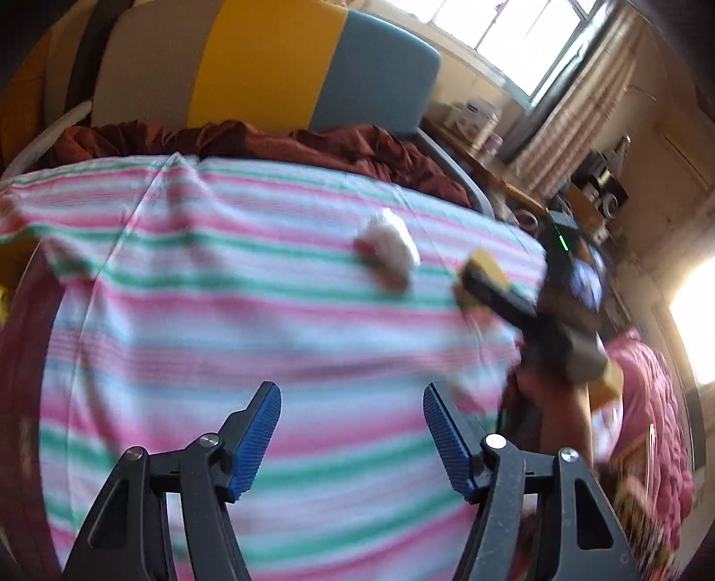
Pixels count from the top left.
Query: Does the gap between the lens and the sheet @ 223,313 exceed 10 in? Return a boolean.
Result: false
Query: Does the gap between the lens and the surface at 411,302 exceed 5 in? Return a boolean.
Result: true
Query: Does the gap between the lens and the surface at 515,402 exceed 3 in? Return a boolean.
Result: true
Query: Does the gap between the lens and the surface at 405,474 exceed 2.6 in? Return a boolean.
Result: true
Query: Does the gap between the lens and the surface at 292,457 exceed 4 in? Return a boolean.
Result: true
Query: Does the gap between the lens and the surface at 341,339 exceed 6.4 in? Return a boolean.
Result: true
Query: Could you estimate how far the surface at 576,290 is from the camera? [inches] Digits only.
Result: 5.7
